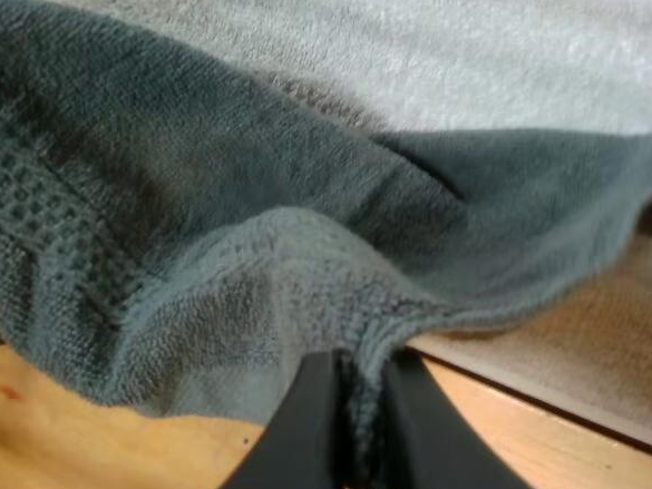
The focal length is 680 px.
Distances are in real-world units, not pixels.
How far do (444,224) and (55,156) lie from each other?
144mm

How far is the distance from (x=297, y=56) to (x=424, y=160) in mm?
118

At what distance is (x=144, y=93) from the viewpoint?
0.205 meters

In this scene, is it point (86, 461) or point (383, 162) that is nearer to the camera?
point (383, 162)

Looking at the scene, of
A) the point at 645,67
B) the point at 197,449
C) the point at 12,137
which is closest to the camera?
the point at 12,137

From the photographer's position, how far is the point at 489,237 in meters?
0.260

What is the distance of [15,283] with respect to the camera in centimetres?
18.0

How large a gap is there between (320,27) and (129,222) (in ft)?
0.676

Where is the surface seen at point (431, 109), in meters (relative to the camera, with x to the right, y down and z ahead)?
(0.052, -0.066, 0.335)

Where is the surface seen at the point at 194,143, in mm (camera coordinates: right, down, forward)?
(-42, -33, 220)

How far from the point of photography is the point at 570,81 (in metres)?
0.307

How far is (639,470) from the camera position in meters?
0.291

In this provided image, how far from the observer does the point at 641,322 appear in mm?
269

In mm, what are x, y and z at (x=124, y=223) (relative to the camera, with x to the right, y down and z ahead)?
(-58, -6, 194)

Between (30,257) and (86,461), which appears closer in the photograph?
(30,257)

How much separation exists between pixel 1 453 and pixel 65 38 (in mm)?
370

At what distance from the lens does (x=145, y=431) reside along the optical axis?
40.7cm

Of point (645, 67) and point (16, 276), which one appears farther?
point (645, 67)

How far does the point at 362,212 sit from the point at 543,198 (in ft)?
0.223

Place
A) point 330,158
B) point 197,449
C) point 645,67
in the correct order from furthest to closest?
point 197,449 > point 645,67 > point 330,158

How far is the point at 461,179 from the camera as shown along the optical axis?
27.3 cm

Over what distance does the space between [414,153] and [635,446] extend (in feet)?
0.526

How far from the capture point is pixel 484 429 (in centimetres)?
32.1
